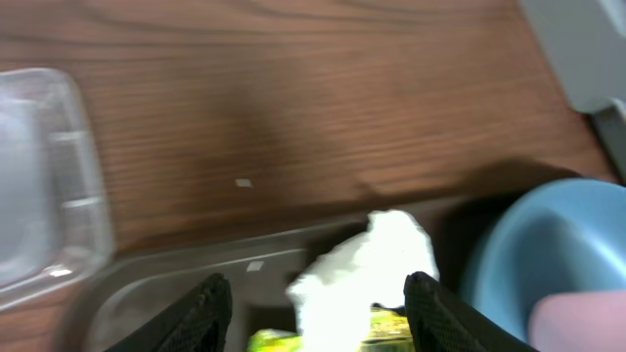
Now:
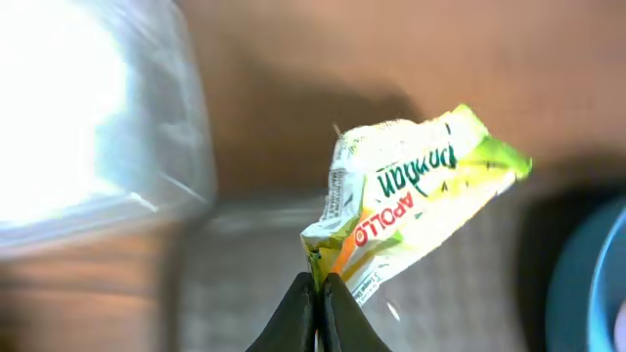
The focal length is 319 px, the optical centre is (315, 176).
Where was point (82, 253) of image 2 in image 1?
out of view
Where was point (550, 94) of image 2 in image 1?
[446, 99]
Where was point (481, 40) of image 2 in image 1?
[372, 58]
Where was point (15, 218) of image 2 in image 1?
out of view
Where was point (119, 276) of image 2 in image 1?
out of view
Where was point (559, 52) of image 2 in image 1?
[451, 58]
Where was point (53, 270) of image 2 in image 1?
out of view
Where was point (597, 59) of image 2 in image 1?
[487, 60]
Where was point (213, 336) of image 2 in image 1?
out of view
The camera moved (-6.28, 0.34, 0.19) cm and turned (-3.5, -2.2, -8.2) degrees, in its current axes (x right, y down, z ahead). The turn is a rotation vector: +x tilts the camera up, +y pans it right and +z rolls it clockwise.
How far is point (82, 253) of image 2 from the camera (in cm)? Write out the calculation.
Match in image 1: out of view, so can't triangulate
Depth by eye: about 17.2 cm
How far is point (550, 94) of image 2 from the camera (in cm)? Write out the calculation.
Match in image 1: (446, 99)
Lens distortion: small
Corrected for the turn = (446, 99) rotated by (3.5, 2.2, 8.2) degrees = (474, 98)
Parallax in x = 474 - 550 = -76 px
Pixels from centre = 474 - 315 = 159 px
Depth = (focal length * move right - pixels from centre * move ahead) / parallax = (319 * (-6.28) - 159 * 0.19) / (-76) = (-2003.32 - 30.21) / (-76) = -2033.53 / (-76) = 26.8 cm
